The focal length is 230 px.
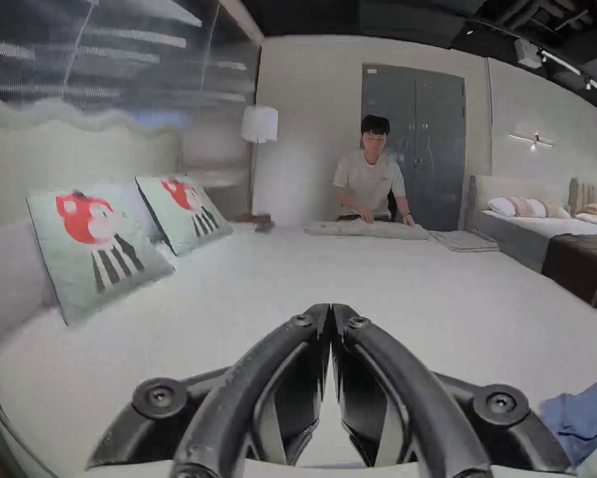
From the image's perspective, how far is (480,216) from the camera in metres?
2.222

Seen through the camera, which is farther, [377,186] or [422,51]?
[422,51]

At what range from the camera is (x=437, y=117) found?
89.77 inches

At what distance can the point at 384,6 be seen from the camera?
1474mm

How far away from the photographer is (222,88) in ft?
6.187

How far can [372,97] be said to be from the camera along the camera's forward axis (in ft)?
7.792

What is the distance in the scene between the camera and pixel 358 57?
2.245 meters

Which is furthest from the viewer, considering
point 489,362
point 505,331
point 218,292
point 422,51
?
point 422,51

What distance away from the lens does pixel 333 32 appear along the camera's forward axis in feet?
7.180

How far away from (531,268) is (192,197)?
2509mm

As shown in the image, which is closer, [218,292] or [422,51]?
[218,292]

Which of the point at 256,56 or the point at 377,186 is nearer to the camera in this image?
the point at 377,186

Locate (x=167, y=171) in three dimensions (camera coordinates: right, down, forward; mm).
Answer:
(-853, -397, 1320)

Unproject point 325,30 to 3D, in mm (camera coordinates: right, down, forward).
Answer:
(232, -2709, 2200)

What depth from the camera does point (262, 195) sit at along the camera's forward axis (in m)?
2.878

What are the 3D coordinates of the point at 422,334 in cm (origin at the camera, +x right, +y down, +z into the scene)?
(26.2, 22.2, 43.9)

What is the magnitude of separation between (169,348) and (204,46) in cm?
214.7

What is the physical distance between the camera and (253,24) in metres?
1.947

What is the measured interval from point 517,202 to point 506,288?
237.3cm

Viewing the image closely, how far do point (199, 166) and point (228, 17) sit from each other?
1578mm

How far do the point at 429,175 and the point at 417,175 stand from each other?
171 mm

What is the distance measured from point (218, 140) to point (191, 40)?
3.154 ft

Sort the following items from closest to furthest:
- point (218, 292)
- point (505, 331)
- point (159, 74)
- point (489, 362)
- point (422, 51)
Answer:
point (489, 362)
point (505, 331)
point (218, 292)
point (159, 74)
point (422, 51)
